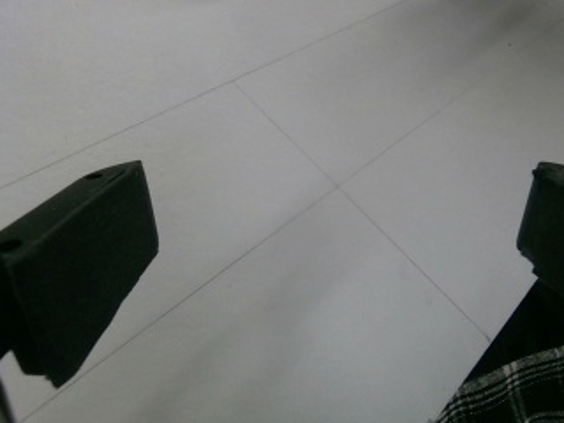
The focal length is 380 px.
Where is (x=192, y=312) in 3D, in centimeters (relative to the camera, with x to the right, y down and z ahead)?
(-3.7, 4.3, 16.5)

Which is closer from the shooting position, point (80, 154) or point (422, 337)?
point (422, 337)

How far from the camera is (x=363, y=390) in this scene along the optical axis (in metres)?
0.159

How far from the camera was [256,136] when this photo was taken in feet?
0.707

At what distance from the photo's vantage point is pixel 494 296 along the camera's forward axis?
18.7cm

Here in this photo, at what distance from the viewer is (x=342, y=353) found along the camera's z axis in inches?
6.49

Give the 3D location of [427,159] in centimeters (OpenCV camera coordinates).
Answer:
(8.8, -3.1, 22.5)

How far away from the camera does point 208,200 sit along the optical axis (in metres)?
0.192

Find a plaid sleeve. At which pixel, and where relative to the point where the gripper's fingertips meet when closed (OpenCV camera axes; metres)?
(543,393), offset (0.107, 0.088, 0.058)

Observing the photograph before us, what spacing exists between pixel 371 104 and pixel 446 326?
0.460ft

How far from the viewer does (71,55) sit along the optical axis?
0.225 meters

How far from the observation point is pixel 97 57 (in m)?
0.227

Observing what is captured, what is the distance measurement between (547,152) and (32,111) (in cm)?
30.7

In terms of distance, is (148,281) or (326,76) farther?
(326,76)

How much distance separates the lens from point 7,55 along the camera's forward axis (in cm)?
21.8

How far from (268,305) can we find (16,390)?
96 millimetres

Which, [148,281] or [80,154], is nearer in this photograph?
[148,281]

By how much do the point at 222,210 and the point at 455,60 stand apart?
0.689ft
